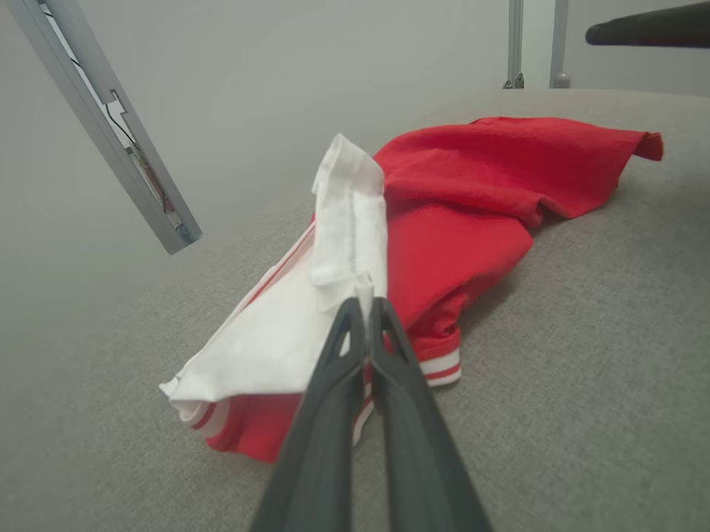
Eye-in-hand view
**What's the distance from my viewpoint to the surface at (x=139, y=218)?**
Looks like 60.7 centimeters.

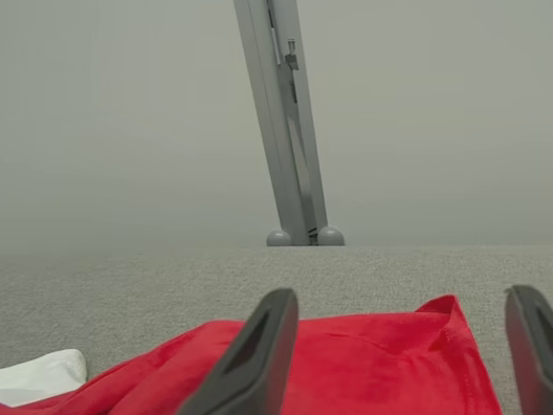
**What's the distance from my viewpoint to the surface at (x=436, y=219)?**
Looks like 71.4 centimeters.

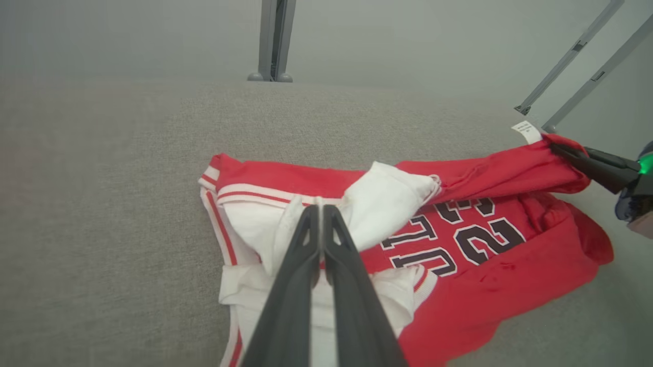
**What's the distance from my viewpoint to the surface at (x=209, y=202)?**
Looks like 19.1 centimeters.

